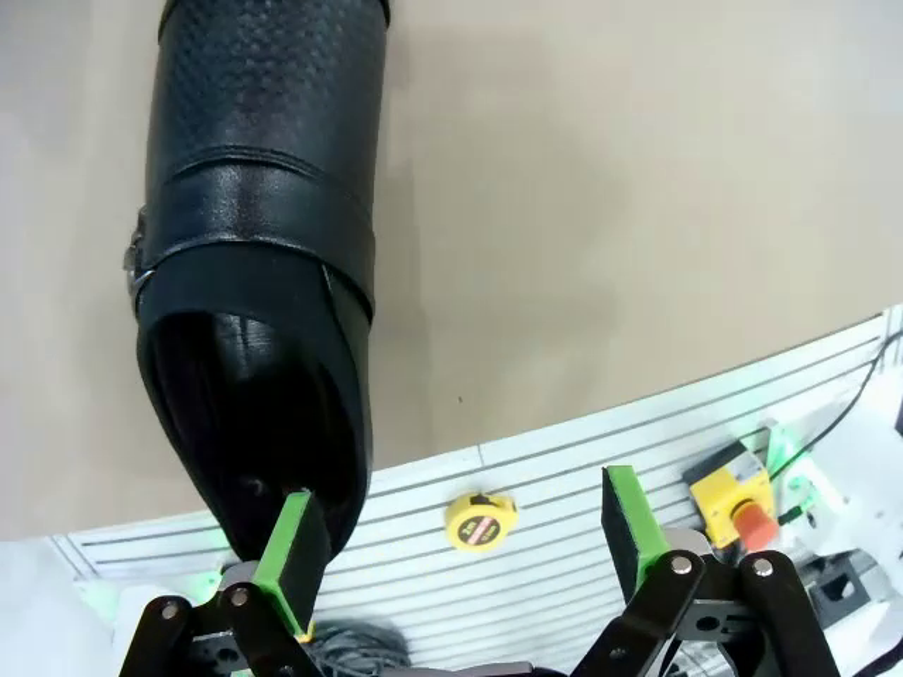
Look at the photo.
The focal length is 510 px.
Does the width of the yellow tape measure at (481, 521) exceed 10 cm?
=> no
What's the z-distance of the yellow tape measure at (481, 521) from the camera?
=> 44.4 cm
